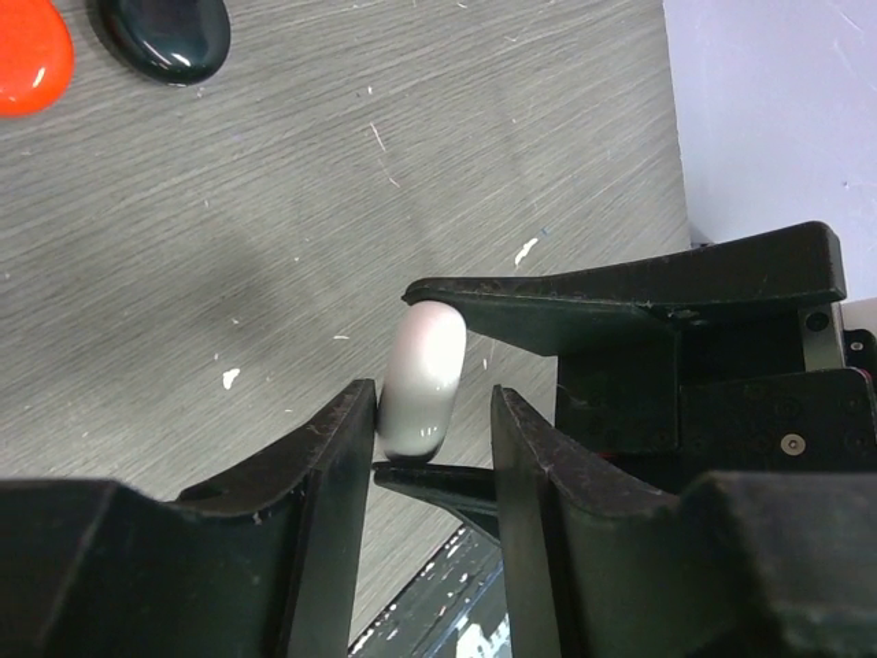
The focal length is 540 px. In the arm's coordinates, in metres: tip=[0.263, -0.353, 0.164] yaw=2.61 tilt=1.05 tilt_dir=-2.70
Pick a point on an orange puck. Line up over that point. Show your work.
Orange puck: pixel (34, 37)
Going straight down, the gripper lands at: (430, 392)
Error right in the image ≈ -0.069 m
Error up in the image ≈ 0.111 m
Image right, in the arm's axes = (cos(yaw), sin(yaw)) = (cos(2.61), sin(2.61)) = (-0.862, 0.507)
Image up, in the arm's axes = (-sin(yaw), cos(yaw)) = (-0.507, -0.862)
Move = error right × image right + error up × image up = -0.069 × (-0.862, 0.507) + 0.111 × (-0.507, -0.862) = (0.003, -0.131) m
New position = tip + move = (0.263, -0.353) + (0.003, -0.131) = (0.266, -0.484) m
Distance to move = √(0.003² + (-0.131)²) = 0.131 m
Already lined up (within 0.02 m)? 0.131 ≥ 0.02, so no
